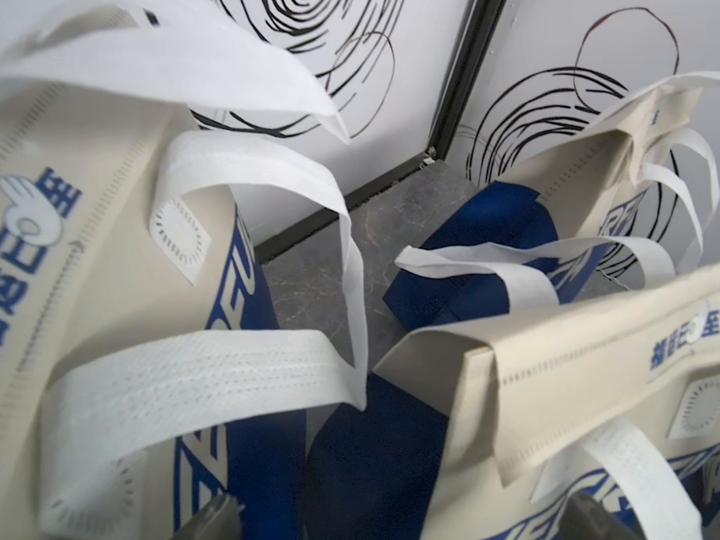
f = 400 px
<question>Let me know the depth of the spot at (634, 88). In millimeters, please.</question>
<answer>approx. 486mm</answer>
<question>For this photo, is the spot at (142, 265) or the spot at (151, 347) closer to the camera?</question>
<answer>the spot at (151, 347)</answer>
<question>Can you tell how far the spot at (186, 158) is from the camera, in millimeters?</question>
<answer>approx. 142mm</answer>
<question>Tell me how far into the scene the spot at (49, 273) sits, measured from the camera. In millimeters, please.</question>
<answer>approx. 94mm</answer>
